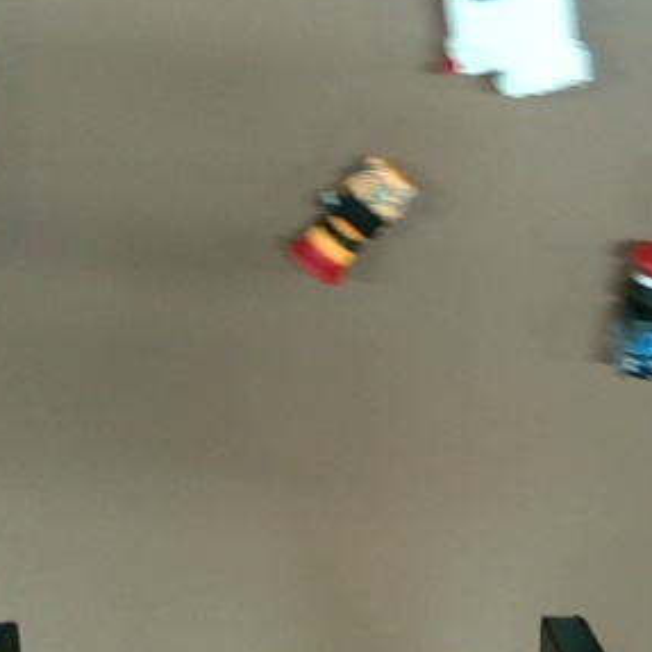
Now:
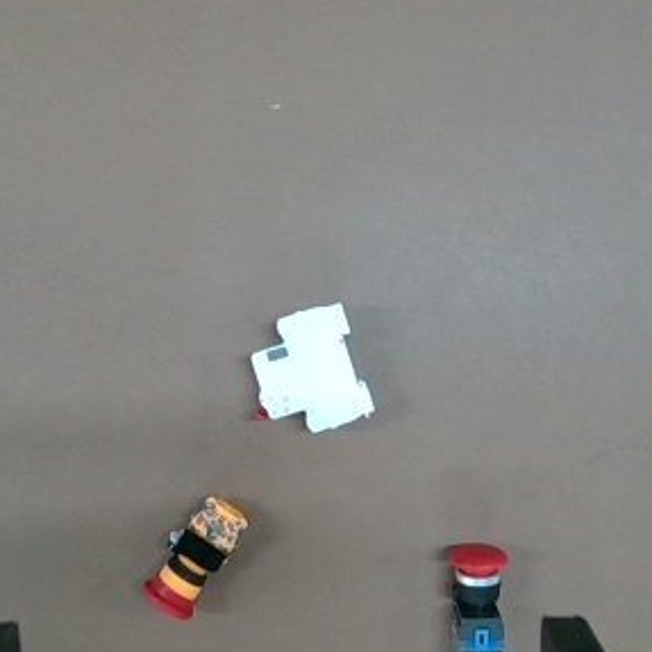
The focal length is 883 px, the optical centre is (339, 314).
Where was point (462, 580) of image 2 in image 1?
[640, 280]
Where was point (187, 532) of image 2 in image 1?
[346, 195]
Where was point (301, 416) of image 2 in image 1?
[492, 76]
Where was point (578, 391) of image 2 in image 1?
out of view
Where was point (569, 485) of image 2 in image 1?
out of view
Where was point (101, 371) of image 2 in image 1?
out of view
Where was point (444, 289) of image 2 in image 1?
out of view
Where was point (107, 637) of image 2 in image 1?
[244, 292]
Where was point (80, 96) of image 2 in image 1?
out of view
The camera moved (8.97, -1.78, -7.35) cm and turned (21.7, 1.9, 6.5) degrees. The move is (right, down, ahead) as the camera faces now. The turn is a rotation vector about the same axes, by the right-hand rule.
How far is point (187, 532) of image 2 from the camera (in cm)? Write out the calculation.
Match in image 1: (346, 195)
Lens distortion: small
With the camera's turn undone = (346, 195) rotated by (-21.7, -1.9, -6.5) degrees = (322, 536)
Shift in x = 322 − 187 = 135 px
Pixels from centre = 322 − 339 = -17 px
Depth = (focal length × move right − pixels from centre × move ahead) / shift = (883 × 8.97 − (-17) × (-7.35)) / 135 = (7920.51 − 124.95) / 135 = 7795.56 / 135 = 57.7 cm
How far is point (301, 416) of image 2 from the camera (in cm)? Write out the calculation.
Match in image 1: (492, 76)
Lens distortion: small
With the camera's turn undone = (492, 76) rotated by (-21.7, -1.9, -6.5) degrees = (449, 402)
Shift in x = 449 − 301 = 148 px
Pixels from centre = 449 − 339 = 110 px
Depth = (focal length × move right − pixels from centre × move ahead) / shift = (883 × 8.97 − 110 × (-7.35)) / 148 = (7920.51 − (-808.5)) / 148 = 8729.01 / 148 = 59.0 cm
